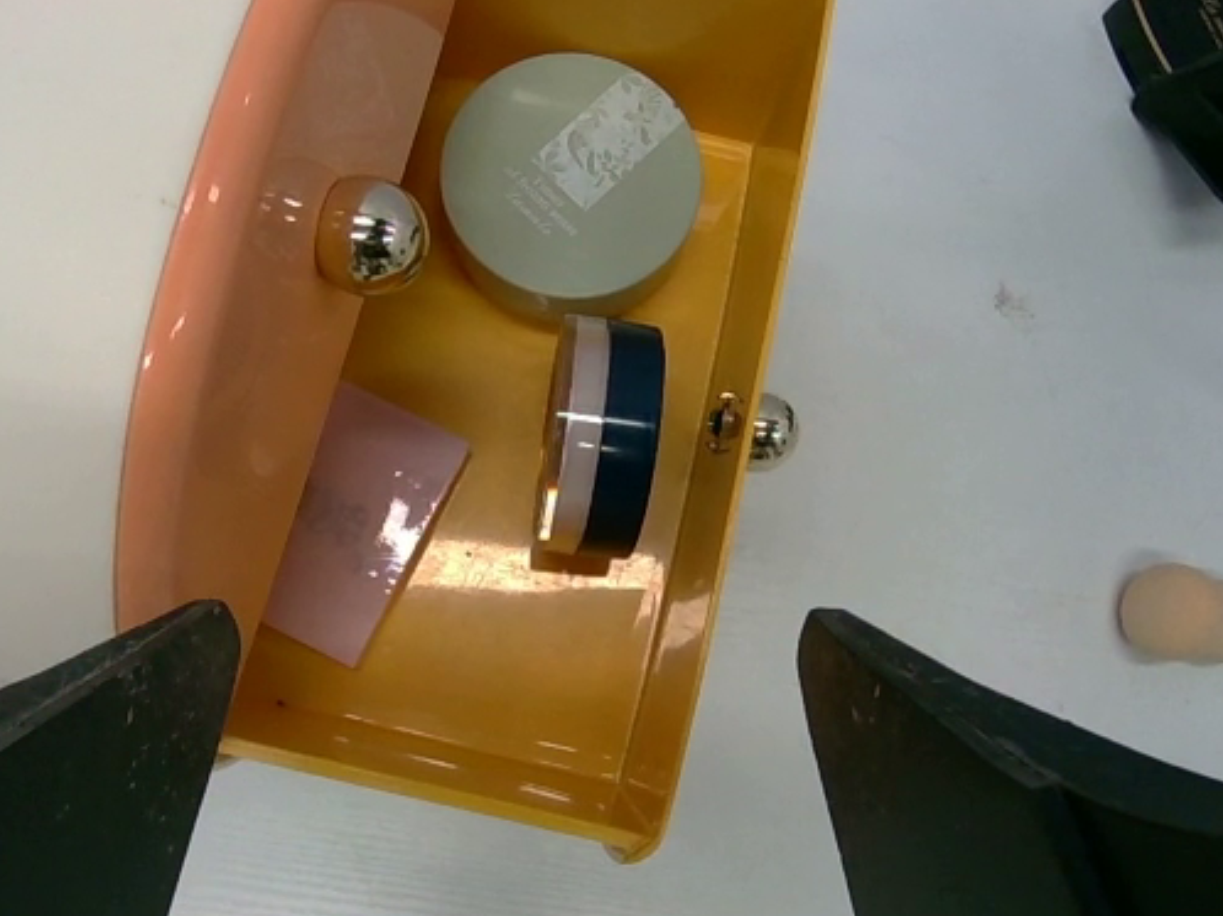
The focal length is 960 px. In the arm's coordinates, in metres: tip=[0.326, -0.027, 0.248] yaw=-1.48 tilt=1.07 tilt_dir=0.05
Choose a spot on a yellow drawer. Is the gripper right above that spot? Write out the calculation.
Yellow drawer: pixel (526, 696)
Where the gripper would land: (499, 658)
Error right in the image ≈ 0.008 m
Error up in the image ≈ -0.011 m
Image right, in the arm's axes = (cos(yaw), sin(yaw)) = (cos(-1.48), sin(-1.48)) = (0.091, -0.996)
Image up, in the arm's axes = (-sin(yaw), cos(yaw)) = (0.996, 0.091)
Move = error right · image right + error up · image up = 0.008 · (0.091, -0.996) + (-0.011) · (0.996, 0.091) = (-0.010, -0.009) m
Goal = tip + move = (0.326, -0.027) + (-0.010, -0.009) = (0.316, -0.036) m
Distance to move = √((-0.010)² + (-0.009)²) = 0.013 m
Lined up (within 0.02 m)? 0.013 < 0.02, so yes
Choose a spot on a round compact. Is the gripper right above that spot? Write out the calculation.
Round compact: pixel (570, 155)
Where the gripper would land: (499, 658)
Error right in the image ≈ 0.017 m
Error up in the image ≈ 0.141 m
Image right, in the arm's axes = (cos(yaw), sin(yaw)) = (cos(-1.48), sin(-1.48)) = (0.091, -0.996)
Image up, in the arm's axes = (-sin(yaw), cos(yaw)) = (0.996, 0.091)
Move = error right · image right + error up · image up = 0.017 · (0.091, -0.996) + 0.141 · (0.996, 0.091) = (0.142, -0.004) m
Goal = tip + move = (0.326, -0.027) + (0.142, -0.004) = (0.468, -0.031) m
Distance to move = √(0.142² + (-0.004)²) = 0.142 m
Lined up (within 0.02 m)? 0.142 ≥ 0.02, so no
